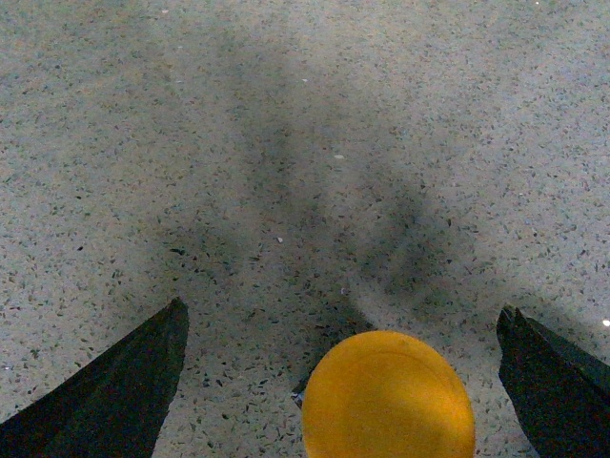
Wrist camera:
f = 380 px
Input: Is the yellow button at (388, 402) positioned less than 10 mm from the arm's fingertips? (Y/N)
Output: N.
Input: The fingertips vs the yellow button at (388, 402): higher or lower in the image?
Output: Higher.
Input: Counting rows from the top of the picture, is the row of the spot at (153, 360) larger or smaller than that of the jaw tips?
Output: Larger.
